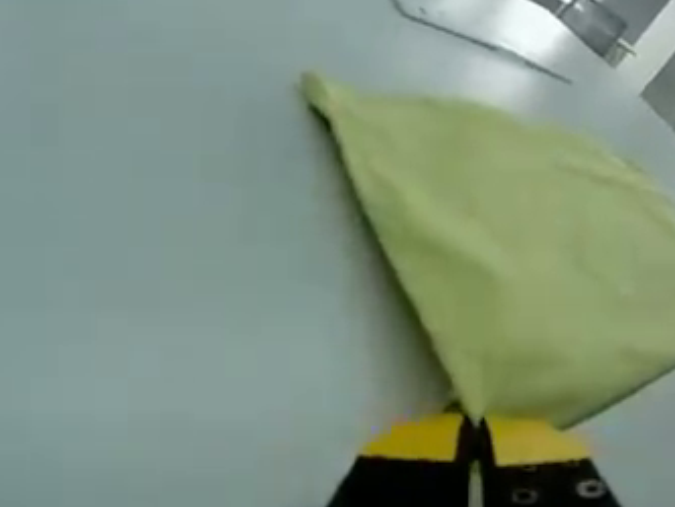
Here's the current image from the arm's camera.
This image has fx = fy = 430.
Operator: From where this photo was taken, how far away is the yellow garment seen at (534, 256)?
Options: 9.2 cm | 18.3 cm | 13.0 cm | 6.5 cm
Robot: 18.3 cm
Operator: How much distance separates the camera from the surface at (671, 396)?
Options: 8.7 cm | 16.9 cm
Robot: 16.9 cm
Operator: Give me the range from the camera to the surface at (321, 366).
Options: 8.3 cm | 21.3 cm | 13.3 cm
Robot: 13.3 cm
Operator: what is distance of the surface at (270, 254) to the camera
Options: 31.4 cm | 15.5 cm
Robot: 15.5 cm
